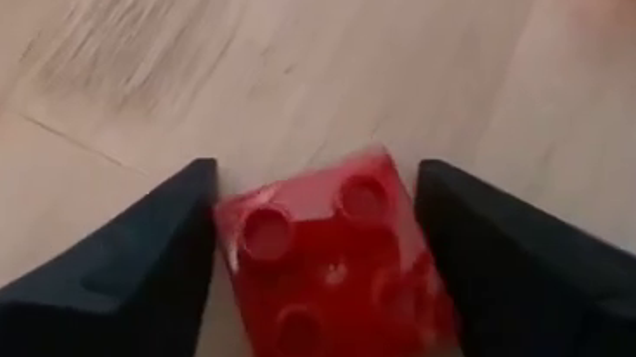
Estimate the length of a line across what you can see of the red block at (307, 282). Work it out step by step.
Actual span ≈ 2.7 cm
Edge pixels: (240, 304), (424, 244)
Span in the image = sqrt((424 - 240)^2 + (304 - 244)^2) = 194 px
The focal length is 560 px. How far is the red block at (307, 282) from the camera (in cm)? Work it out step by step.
Depth = focal length * actual span / span in the image = 560 * 2.7 / 194 = 7.8 cm
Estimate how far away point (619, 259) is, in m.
0.067
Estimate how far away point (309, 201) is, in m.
0.081
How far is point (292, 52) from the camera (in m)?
0.114
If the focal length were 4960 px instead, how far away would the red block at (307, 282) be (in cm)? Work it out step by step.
Depth = focal length * actual span / span in the image = 4960 * 2.7 / 194 = 69.0 cm
